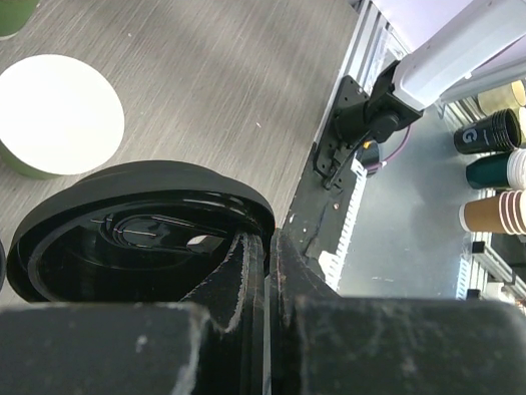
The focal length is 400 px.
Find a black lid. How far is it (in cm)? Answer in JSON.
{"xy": [139, 231], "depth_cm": 15.2}
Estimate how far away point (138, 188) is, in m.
0.120
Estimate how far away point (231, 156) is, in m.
0.509
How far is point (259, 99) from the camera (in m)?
0.555
